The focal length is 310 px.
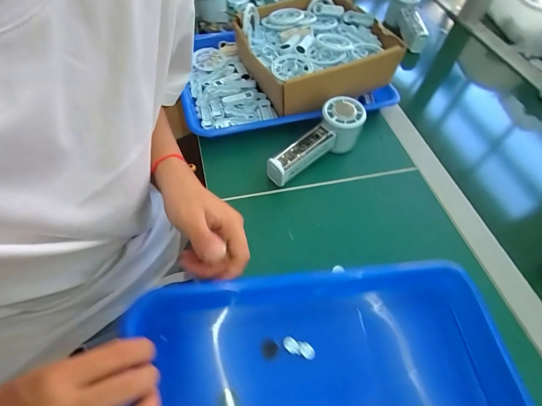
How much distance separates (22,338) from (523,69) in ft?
2.813

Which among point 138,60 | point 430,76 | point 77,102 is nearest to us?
point 77,102

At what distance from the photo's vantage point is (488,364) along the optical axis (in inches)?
11.21

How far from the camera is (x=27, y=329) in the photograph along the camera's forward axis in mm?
313

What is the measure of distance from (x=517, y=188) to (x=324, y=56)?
2.466 meters

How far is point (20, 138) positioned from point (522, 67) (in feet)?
2.525

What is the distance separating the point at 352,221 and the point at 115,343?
1.595 ft

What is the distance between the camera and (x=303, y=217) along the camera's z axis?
2.345 ft

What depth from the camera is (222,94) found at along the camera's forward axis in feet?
1.585

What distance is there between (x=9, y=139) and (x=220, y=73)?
1.291 ft

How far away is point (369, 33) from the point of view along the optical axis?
1.640ft

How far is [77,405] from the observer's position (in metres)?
0.184

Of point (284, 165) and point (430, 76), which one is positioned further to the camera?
point (430, 76)

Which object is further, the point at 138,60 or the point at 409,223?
the point at 409,223

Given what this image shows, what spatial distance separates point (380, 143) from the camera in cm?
46.9

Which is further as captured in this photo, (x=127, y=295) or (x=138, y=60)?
(x=127, y=295)

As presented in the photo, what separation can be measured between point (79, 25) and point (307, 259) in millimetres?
605

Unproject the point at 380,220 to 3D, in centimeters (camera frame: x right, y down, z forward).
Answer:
(19.4, 3.1, 55.2)

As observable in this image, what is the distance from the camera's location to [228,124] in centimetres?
46.6

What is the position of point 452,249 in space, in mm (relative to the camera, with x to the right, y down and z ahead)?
(239, 62, 410)

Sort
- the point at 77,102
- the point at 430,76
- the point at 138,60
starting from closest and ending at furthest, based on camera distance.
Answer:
1. the point at 77,102
2. the point at 138,60
3. the point at 430,76

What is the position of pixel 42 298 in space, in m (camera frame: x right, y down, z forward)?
(-0.215, 0.090, 0.292)

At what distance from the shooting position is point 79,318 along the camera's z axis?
1.106 ft
